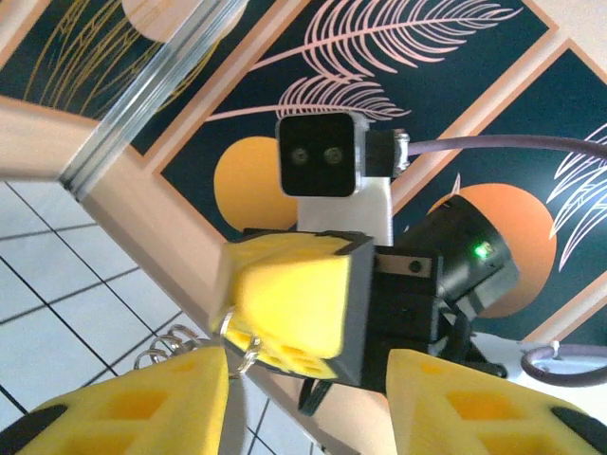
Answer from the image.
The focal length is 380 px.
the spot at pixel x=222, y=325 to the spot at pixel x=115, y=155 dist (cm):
66.6
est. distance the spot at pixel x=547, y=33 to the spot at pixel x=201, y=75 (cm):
56.2
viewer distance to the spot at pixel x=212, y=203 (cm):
67.7
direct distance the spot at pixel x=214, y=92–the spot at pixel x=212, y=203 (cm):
19.3
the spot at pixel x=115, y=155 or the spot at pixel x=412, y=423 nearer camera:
spot at pixel x=412, y=423
